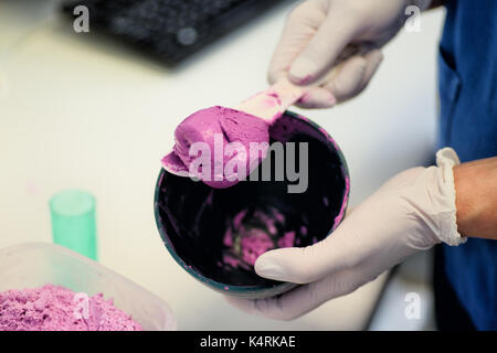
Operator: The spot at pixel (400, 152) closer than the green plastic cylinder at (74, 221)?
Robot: nope
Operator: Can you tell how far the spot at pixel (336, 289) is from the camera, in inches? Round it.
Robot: roughly 26 in
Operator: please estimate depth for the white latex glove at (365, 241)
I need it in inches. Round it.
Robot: roughly 25 in
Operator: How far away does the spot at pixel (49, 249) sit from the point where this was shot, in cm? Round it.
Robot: roughly 62 cm
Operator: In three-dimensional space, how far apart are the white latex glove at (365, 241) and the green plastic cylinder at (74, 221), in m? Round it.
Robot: roughly 0.24 m
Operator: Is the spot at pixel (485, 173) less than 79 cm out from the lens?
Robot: yep
